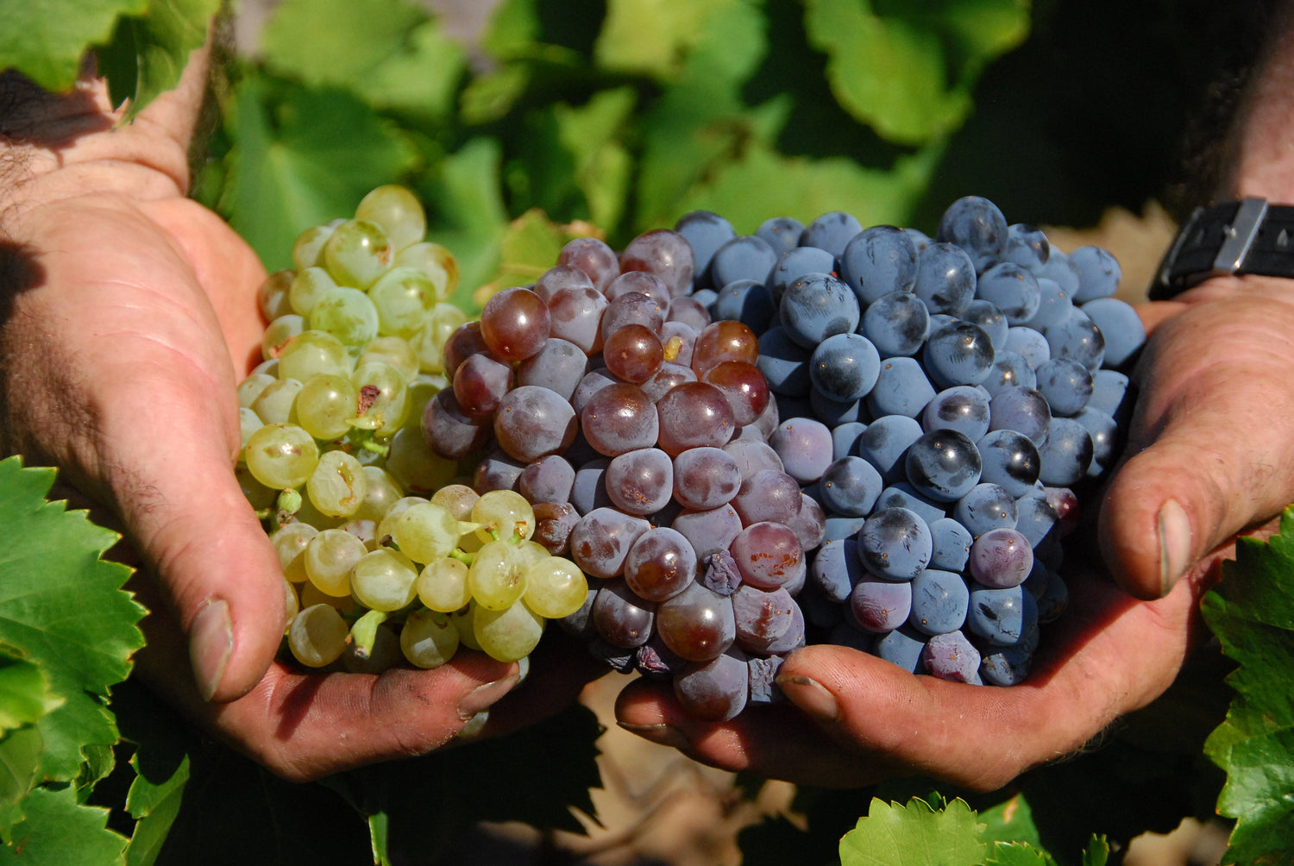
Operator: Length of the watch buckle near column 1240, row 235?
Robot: approx. 2.7 cm
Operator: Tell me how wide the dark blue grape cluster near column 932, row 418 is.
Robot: approx. 11.7 cm
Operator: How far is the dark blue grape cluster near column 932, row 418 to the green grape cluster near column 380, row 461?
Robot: approx. 14.1 cm
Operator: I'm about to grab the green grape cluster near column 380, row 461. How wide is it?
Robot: approx. 6.7 cm
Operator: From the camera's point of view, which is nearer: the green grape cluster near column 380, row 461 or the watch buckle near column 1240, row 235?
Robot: the green grape cluster
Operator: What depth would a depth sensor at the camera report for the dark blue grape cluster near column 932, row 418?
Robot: approx. 30.3 cm
